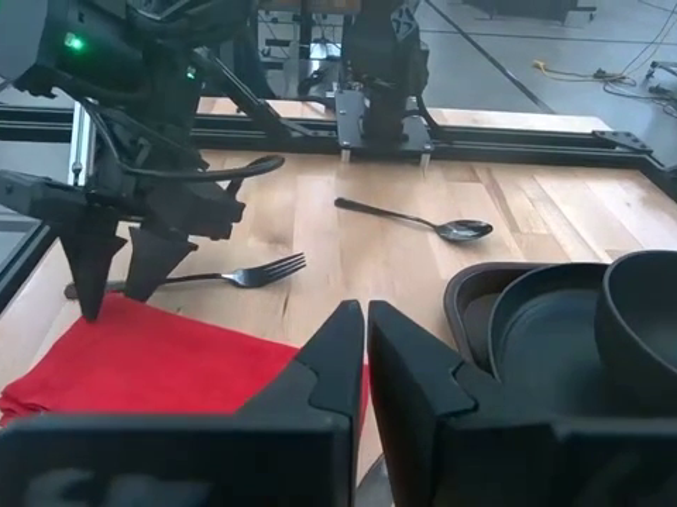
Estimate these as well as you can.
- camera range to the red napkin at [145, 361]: 31.9 centimeters
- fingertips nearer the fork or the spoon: the fork
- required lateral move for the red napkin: left
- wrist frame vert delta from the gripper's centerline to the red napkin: down 12.9 centimeters
